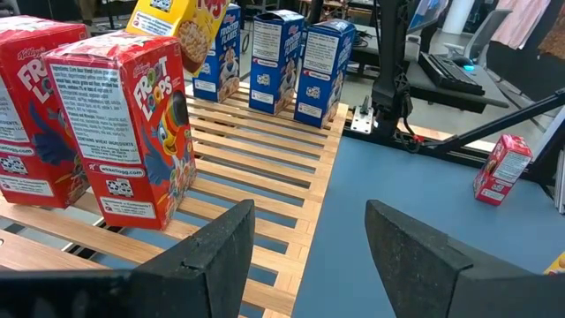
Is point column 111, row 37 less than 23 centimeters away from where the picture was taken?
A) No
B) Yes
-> B)
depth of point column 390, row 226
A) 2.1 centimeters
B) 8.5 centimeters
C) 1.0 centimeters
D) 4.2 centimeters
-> B)
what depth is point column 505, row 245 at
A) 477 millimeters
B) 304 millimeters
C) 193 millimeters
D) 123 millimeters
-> A)
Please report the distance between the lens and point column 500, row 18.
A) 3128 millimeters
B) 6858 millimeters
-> A)
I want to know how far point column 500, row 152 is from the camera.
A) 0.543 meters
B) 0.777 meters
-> A)
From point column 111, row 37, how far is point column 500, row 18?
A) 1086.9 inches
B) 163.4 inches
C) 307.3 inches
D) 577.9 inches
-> B)
